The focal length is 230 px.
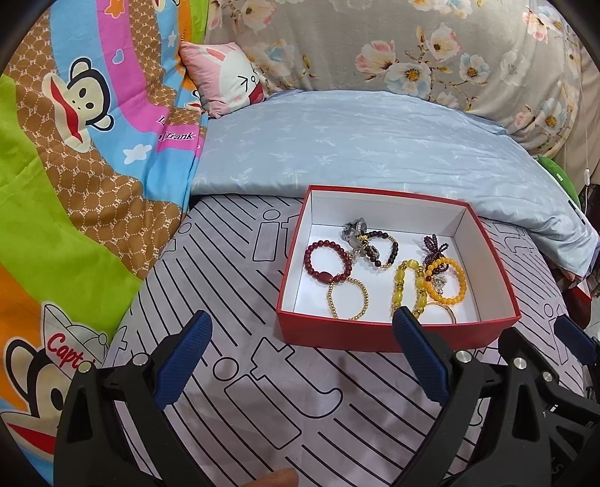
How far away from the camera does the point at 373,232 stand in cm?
29.8

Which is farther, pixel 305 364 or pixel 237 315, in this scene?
pixel 237 315

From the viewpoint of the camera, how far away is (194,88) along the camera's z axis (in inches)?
24.07

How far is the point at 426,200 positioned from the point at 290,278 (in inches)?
8.12

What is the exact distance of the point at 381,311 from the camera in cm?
22.4

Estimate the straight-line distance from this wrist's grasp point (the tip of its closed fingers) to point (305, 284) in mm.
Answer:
125

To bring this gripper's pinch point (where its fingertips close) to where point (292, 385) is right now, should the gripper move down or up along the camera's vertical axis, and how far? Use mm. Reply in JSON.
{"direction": "down", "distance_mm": 91}

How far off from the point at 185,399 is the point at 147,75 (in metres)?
0.683

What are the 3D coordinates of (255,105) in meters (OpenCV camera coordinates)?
(-0.174, -0.544, 0.780)

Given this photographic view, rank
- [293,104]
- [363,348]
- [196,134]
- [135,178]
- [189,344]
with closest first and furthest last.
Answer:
1. [189,344]
2. [363,348]
3. [135,178]
4. [196,134]
5. [293,104]

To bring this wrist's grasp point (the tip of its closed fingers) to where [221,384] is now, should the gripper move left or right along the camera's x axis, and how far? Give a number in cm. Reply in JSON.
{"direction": "left", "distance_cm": 7.2}

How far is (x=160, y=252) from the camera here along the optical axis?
32.5cm

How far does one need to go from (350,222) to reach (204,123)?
0.581 meters

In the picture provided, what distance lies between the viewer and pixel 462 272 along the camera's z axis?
0.783 feet

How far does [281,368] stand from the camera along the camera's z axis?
7.44 inches

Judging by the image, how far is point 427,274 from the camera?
24.2 centimetres

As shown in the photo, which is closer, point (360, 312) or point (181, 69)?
point (360, 312)

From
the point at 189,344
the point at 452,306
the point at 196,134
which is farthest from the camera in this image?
the point at 196,134

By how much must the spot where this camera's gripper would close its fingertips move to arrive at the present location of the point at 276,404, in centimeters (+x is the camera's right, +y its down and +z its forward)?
(-2.1, 10.5, 3.3)

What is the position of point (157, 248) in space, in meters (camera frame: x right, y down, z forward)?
(-0.232, 0.009, 0.325)

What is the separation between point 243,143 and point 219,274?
33.7cm

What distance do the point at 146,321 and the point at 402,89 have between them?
1.189 metres

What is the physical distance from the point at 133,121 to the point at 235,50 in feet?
2.055

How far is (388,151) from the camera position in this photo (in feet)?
1.426

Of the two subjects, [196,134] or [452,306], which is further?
[196,134]

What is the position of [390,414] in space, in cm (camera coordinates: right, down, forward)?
(7.9, 15.0, 14.9)

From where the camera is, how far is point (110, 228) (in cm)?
27.6
